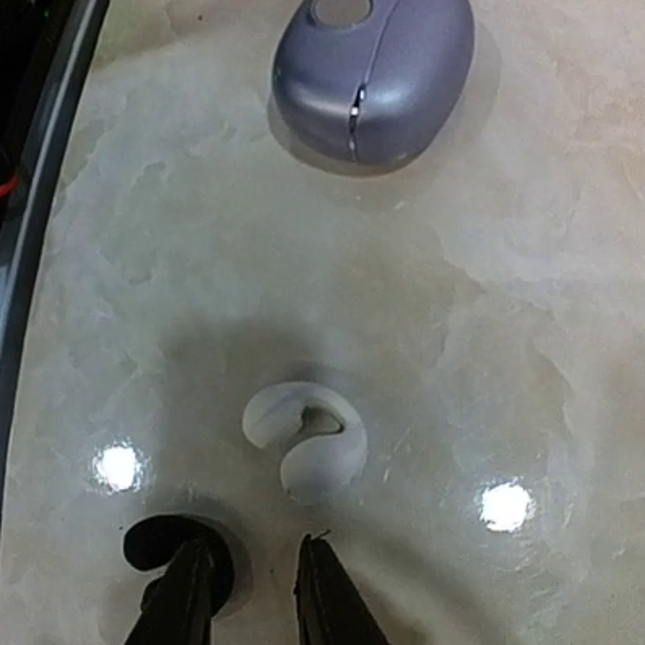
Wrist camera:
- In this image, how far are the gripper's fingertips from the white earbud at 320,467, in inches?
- Close to 1.0 inches.
